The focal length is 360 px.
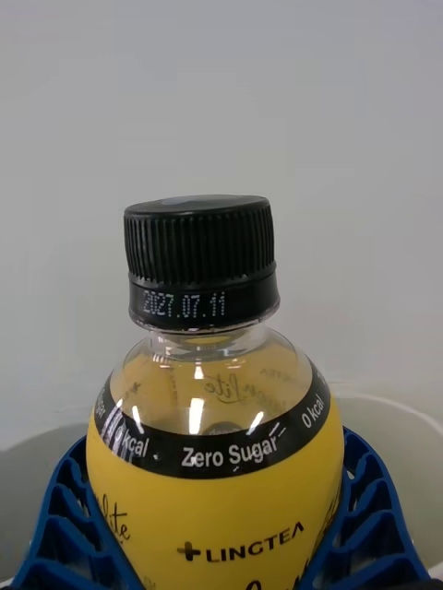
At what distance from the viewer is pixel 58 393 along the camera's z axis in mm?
477

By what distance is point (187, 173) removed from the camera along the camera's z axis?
1.169 feet

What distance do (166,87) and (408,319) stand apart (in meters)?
0.318

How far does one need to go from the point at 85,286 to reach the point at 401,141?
0.351 metres

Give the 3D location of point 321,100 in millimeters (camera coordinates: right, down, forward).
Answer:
(88, -171, 312)

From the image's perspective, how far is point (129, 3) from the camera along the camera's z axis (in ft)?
1.054

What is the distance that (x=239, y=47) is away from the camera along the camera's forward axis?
12.31 inches

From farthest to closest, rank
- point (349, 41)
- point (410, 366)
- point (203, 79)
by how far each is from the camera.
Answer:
1. point (410, 366)
2. point (203, 79)
3. point (349, 41)

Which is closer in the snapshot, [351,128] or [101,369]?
[351,128]

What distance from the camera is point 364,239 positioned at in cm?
33.3

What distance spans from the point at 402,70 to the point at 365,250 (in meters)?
0.148

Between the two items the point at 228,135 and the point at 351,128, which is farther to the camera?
the point at 228,135

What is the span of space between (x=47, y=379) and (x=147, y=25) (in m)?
0.417

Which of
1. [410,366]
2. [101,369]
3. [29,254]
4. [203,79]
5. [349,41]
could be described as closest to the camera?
[349,41]

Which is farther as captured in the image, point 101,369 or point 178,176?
point 101,369

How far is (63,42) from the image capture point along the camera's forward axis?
341 millimetres

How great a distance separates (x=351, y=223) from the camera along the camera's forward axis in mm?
333

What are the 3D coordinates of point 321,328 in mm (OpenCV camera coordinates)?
(104, 34, 370)

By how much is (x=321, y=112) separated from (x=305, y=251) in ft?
0.405

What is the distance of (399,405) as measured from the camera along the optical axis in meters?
0.338

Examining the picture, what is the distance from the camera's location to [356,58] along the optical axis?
29.4 cm

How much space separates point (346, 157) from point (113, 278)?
0.879 ft

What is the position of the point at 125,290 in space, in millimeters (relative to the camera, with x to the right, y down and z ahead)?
(-107, -6, 406)
